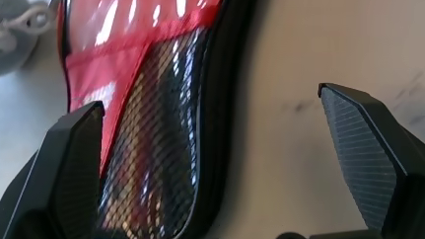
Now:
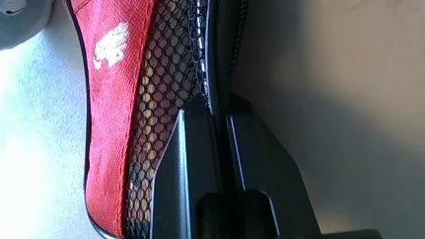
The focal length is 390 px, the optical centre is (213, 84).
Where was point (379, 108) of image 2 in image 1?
[271, 168]
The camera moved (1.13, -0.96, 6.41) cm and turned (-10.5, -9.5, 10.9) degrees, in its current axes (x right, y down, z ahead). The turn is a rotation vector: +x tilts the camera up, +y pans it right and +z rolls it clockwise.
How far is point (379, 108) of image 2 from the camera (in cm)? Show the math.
In image 1: (271, 168)
Lens distortion: small
With the camera's turn undone = (271, 168) rotated by (10.5, 9.5, -10.9) degrees = (346, 79)
Parallax in x = 346 - 379 = -33 px
Pixels from centre = 346 - 213 = 133 px
Depth = (focal length × move right - pixels from centre × move ahead) / parallax = (390 × 1.13 - 133 × 6.41) / (-33) = (440.7 - 852.53) / (-33) = -411.83 / (-33) = 12.5 cm
